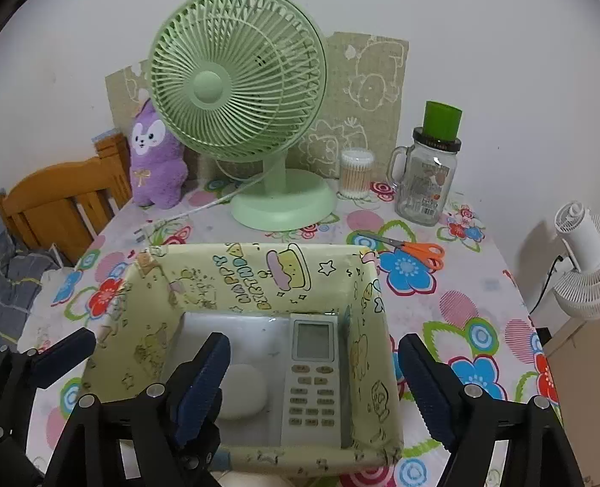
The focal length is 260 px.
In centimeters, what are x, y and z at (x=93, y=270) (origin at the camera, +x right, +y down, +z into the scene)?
(-33.7, 3.3, 32.8)

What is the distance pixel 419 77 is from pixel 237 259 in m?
0.424

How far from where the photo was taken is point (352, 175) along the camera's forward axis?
0.412m

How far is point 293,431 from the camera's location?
151 mm

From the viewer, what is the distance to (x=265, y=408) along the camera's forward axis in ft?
0.604

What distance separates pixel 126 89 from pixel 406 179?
1.871ft

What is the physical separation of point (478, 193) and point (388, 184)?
22.3 cm

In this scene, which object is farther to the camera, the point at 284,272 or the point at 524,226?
the point at 524,226

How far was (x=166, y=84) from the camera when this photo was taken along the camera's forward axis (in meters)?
0.228

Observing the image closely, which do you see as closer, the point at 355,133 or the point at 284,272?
the point at 284,272

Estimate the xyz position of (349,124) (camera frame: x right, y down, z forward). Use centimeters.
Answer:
(8.6, -21.7, 43.3)

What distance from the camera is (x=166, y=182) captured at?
0.417 m

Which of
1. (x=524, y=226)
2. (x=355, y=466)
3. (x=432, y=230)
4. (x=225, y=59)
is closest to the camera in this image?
(x=355, y=466)

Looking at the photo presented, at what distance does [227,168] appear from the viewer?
512mm

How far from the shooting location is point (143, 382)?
166mm

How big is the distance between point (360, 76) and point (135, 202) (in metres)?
0.482

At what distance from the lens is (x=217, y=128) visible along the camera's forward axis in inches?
9.89

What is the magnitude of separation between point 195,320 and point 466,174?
0.547 m

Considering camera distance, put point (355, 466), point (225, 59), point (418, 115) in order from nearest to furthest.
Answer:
point (355, 466), point (225, 59), point (418, 115)

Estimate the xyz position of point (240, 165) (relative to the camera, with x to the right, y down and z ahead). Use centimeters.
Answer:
(-12.1, -15.8, 50.6)

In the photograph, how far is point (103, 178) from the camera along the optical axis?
1.582 feet

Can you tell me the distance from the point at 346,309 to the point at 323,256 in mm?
59

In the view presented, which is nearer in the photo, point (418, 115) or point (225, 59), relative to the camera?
point (225, 59)
